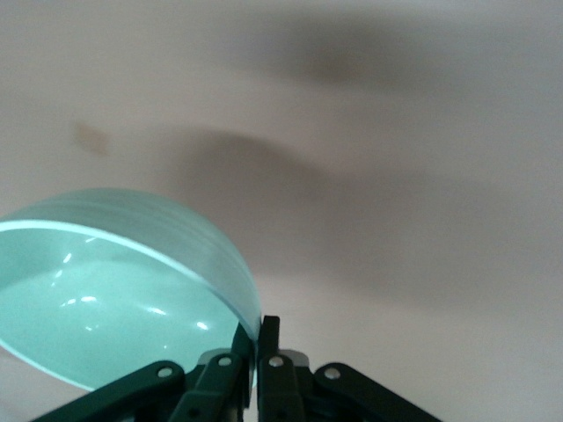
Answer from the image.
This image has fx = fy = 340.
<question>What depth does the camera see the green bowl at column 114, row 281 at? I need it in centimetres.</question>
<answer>Roughly 18.9 centimetres from the viewpoint.</answer>
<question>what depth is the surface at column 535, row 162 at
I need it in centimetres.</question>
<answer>Estimated at 22.6 centimetres.</answer>
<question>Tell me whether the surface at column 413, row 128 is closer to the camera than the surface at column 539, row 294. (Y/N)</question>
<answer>Y</answer>
